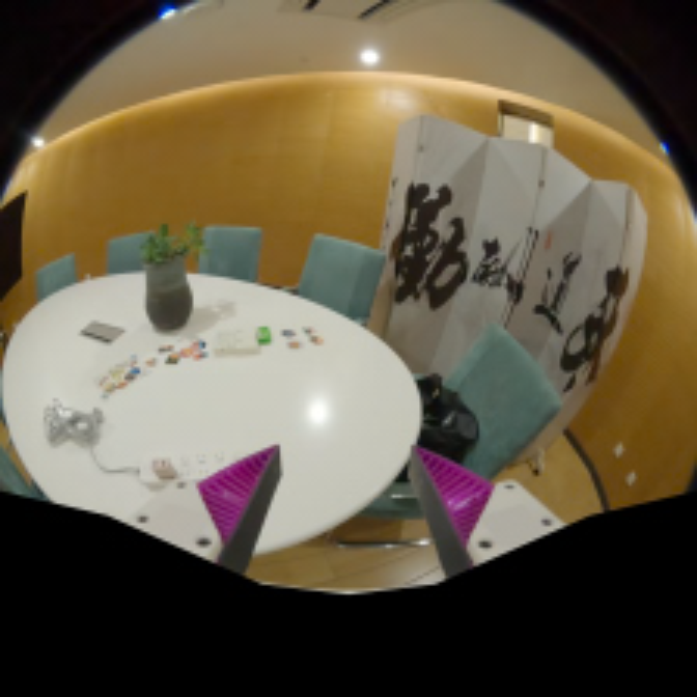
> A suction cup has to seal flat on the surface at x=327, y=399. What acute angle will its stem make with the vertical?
Around 0°.
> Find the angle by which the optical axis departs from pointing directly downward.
Around 57°.
